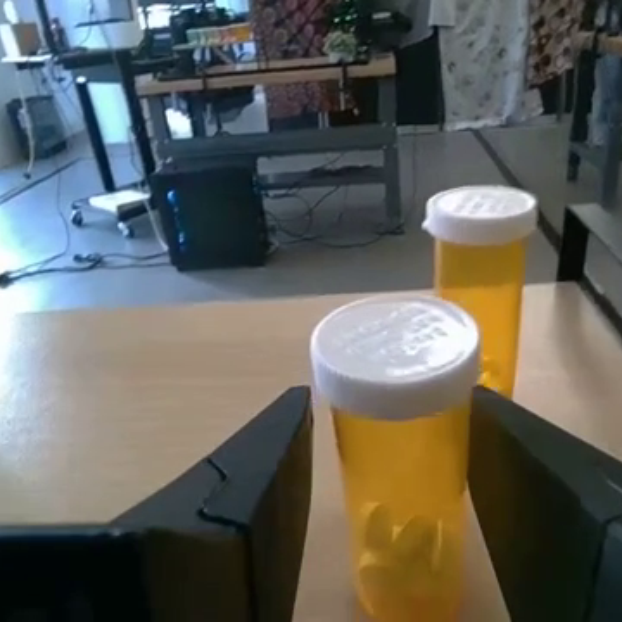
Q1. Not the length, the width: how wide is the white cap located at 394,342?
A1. Just about 0.026 m.

